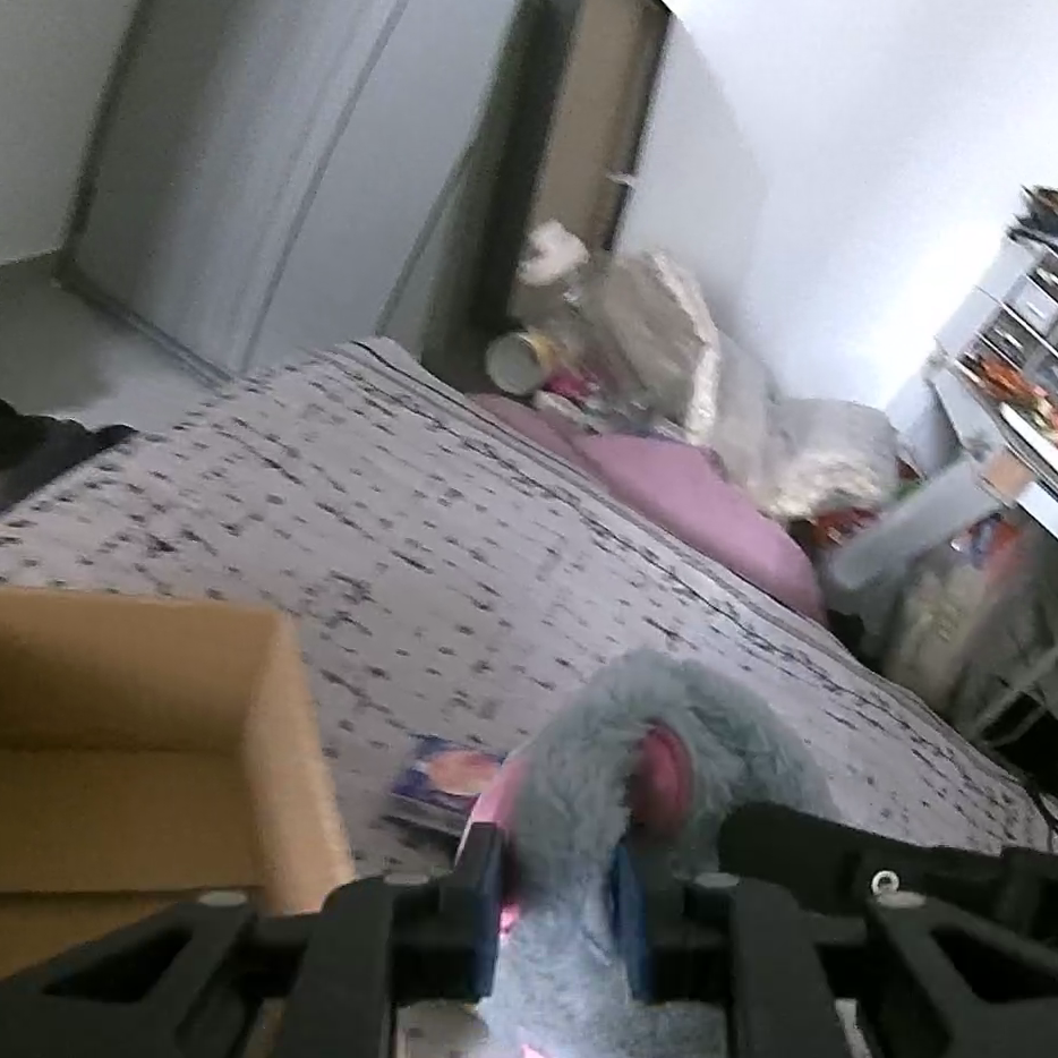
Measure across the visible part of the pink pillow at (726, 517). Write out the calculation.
Physical span: about 24.0 cm
Edge pixels: (598, 435), (814, 573)
Apparent span = sqrt((814 - 598)^2 + (573 - 435)^2) = 256 px
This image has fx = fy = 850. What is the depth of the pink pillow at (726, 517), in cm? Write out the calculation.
Depth = focal length * physical span / apparent span = 850 * 24.0 / 256 = 79.7 cm
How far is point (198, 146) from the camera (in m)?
1.129
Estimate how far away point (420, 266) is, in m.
1.156
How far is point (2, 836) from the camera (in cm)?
27.6
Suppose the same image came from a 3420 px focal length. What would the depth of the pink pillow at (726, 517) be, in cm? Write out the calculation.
Depth = focal length * physical span / apparent span = 3420 * 24.0 / 256 = 320.6 cm
